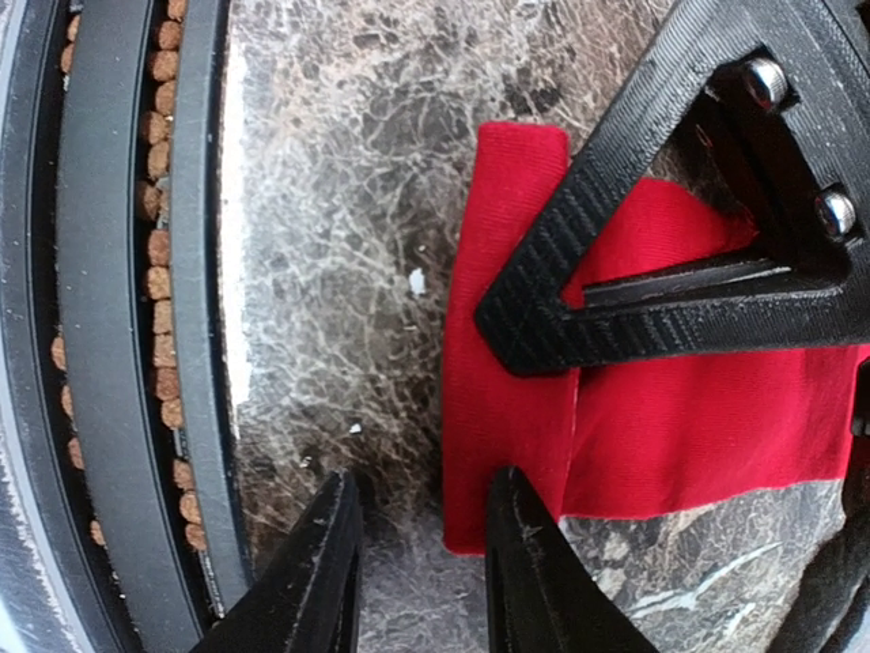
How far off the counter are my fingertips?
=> 21mm
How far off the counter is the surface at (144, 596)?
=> 0mm
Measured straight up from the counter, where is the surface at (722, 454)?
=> 16mm
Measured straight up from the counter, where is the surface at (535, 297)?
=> 21mm
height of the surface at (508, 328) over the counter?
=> 17mm
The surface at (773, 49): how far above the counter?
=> 57mm
